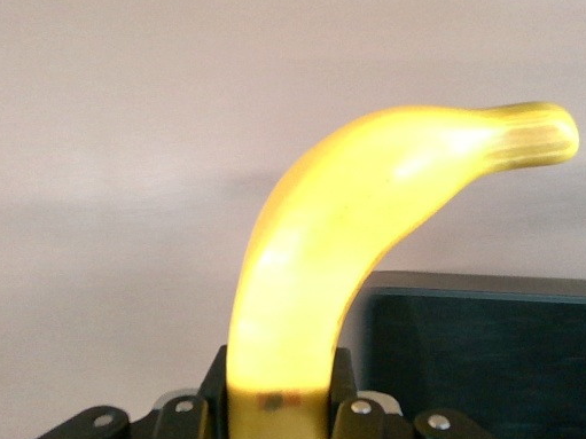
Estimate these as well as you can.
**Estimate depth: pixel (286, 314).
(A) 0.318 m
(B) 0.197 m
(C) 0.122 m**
(C)

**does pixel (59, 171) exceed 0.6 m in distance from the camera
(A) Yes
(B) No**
(B)

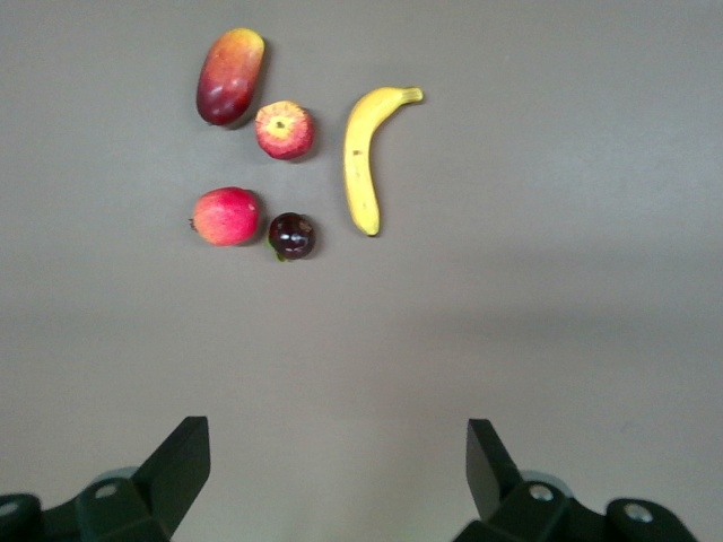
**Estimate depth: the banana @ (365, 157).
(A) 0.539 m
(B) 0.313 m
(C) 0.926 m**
(A)

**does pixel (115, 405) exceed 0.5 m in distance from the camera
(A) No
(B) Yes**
(B)

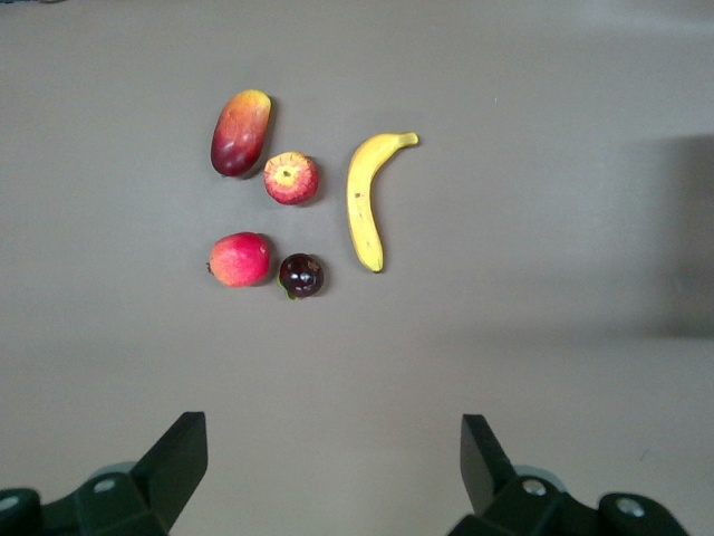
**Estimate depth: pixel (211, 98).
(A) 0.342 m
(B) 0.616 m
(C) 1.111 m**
(B)

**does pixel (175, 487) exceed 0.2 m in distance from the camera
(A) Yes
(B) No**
(B)

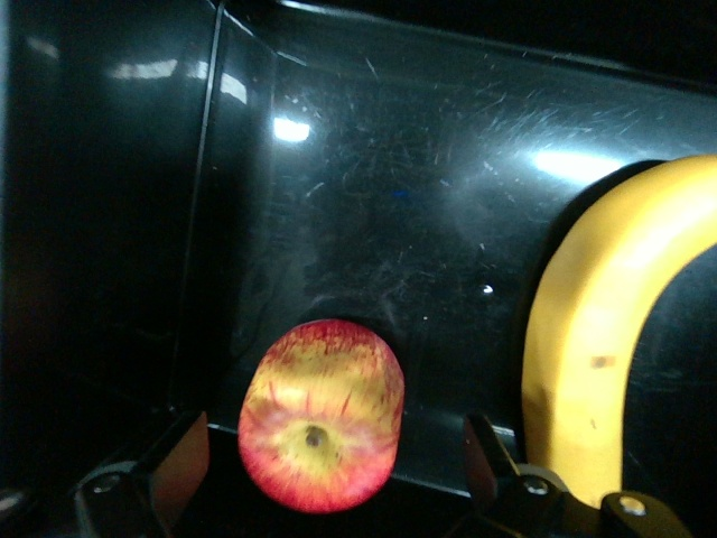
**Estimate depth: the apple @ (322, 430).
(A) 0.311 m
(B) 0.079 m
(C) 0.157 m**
(C)

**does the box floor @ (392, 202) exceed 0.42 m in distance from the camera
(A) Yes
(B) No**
(B)

